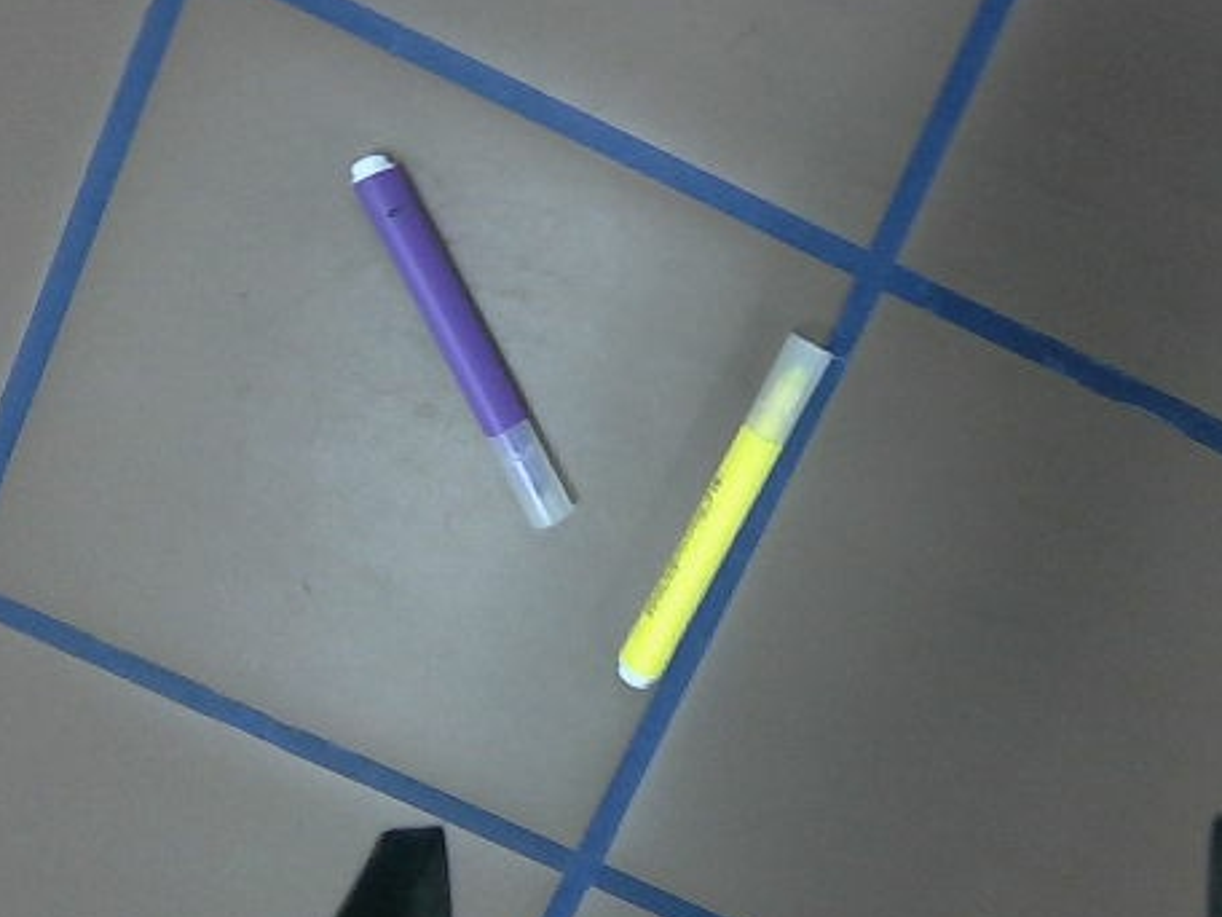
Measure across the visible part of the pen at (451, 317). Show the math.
Actual size: about 13.4 cm
Edges: (366, 156), (559, 521)
Apparent size = sqrt((559 - 366)^2 + (521 - 156)^2) = 413 px
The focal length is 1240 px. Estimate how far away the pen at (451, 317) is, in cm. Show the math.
Depth = focal length * actual size / apparent size = 1240 * 13.4 / 413 = 40.2 cm
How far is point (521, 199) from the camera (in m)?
0.399
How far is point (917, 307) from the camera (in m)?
0.407
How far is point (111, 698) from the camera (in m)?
0.432
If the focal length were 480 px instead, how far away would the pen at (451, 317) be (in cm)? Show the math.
Depth = focal length * actual size / apparent size = 480 * 13.4 / 413 = 15.6 cm
